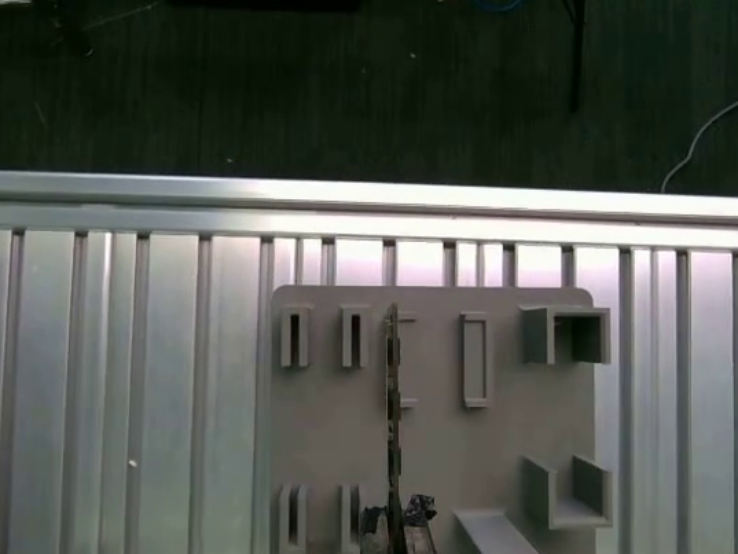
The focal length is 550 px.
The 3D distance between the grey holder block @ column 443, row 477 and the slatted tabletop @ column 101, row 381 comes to 8.8 inches.
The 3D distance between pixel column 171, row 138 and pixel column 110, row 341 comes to 36.4 inches.
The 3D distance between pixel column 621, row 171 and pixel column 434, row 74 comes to 18.4 inches.
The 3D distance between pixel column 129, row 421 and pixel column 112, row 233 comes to 4.7 inches.
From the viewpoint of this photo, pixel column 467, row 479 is 13.3 inches away.
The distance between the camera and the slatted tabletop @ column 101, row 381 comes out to 13.2 inches.
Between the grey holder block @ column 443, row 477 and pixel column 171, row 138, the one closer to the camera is the grey holder block @ column 443, row 477.
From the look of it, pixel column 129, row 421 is 13.2 inches from the camera.
